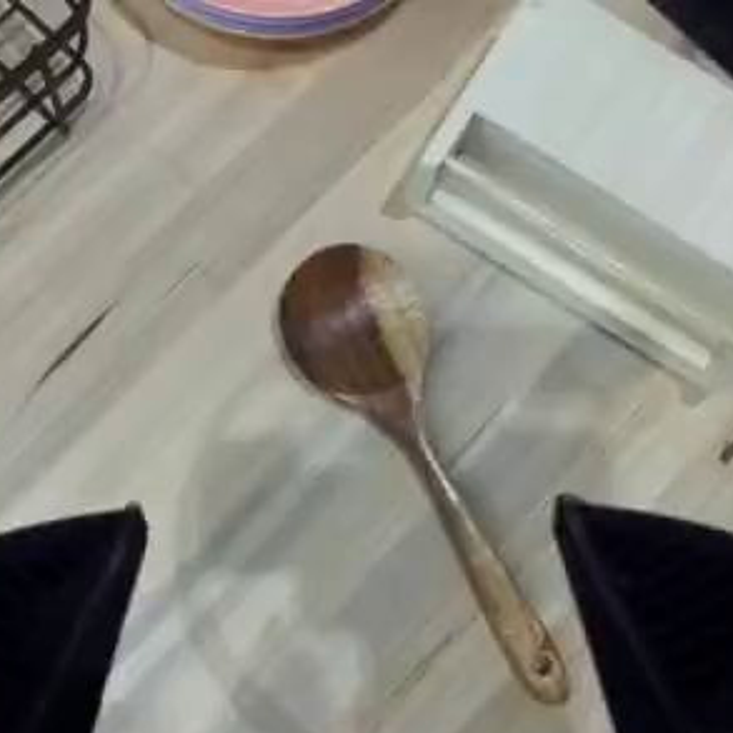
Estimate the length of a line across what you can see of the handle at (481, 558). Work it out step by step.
Physical size ≈ 14.5 cm
Edge pixels: (415, 434), (558, 704)
Size in pixels = √((558 − 415)² + (704 − 434)²) = 306 px
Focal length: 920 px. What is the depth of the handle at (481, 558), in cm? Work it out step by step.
Distance from the camera = focal length × physical size ÷ size in pixels = 920 × 14.5 ÷ 306 = 43.6 cm
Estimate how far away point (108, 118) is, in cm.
46.1
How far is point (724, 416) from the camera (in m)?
0.465
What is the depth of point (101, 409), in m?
0.442
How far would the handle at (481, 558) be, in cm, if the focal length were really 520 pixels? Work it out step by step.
Distance from the camera = focal length × physical size ÷ size in pixels = 520 × 14.5 ÷ 306 = 24.6 cm
